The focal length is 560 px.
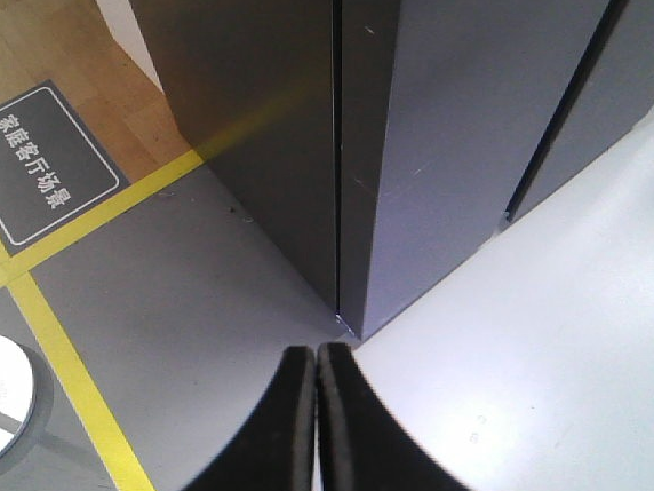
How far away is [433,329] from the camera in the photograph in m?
1.156

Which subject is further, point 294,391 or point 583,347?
point 583,347

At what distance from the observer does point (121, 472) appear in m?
1.065

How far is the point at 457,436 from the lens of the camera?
1061mm

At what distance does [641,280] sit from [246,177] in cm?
83.4

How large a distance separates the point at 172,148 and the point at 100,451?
702 mm

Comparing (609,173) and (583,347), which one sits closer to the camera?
(583,347)

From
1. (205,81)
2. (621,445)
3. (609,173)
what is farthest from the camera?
(609,173)

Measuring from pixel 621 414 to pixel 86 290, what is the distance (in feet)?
3.603

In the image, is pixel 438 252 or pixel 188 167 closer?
pixel 438 252

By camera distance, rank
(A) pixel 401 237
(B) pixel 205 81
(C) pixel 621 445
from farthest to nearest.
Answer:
(C) pixel 621 445 > (B) pixel 205 81 > (A) pixel 401 237

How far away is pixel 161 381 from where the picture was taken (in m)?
1.139

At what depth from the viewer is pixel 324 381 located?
97 mm

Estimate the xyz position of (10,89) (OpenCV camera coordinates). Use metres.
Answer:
(-0.853, -0.420, 1.503)

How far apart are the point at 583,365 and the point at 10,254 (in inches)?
48.78

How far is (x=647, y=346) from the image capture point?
112.4 centimetres

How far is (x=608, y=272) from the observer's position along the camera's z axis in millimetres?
1199

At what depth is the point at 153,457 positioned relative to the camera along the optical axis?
107.6cm

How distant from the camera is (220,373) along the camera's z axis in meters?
1.142

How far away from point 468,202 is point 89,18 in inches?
50.93

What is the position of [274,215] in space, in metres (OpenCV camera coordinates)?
(-0.102, -0.058, 1.095)

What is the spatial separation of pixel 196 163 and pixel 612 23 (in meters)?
0.924

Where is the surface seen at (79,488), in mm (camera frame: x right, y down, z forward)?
(-456, 446, 1052)
